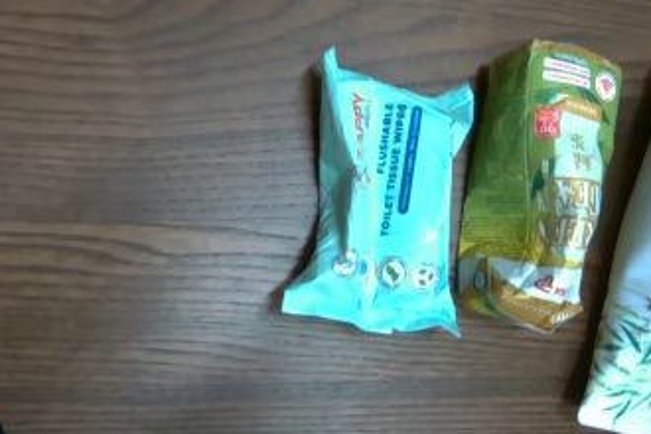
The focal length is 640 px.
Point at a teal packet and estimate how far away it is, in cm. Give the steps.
Pixel: (373, 283)
Endpoints: (367, 331), (408, 91)
Size in pixels = sqrt((408 - 367)^2 + (331 - 91)^2) = 243 px
Actual size: about 11.0 cm
Distance = focal length * actual size / size in pixels = 640 * 11.0 / 243 = 29.0 cm
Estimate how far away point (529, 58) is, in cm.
30.2
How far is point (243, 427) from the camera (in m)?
0.29
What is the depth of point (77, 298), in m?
0.28
